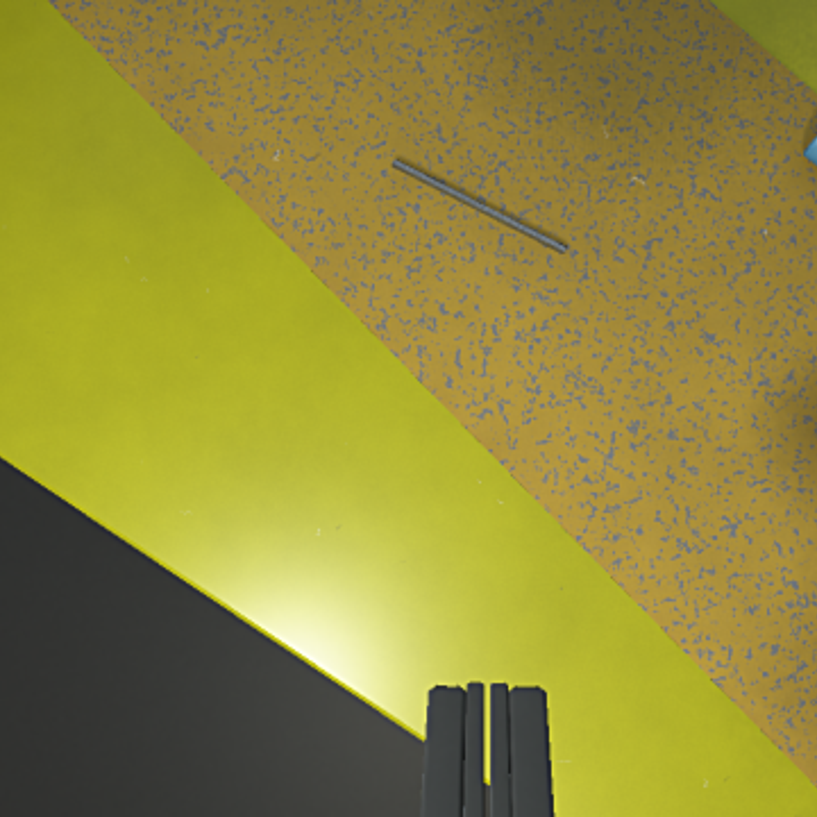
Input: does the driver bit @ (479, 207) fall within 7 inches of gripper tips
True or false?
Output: false
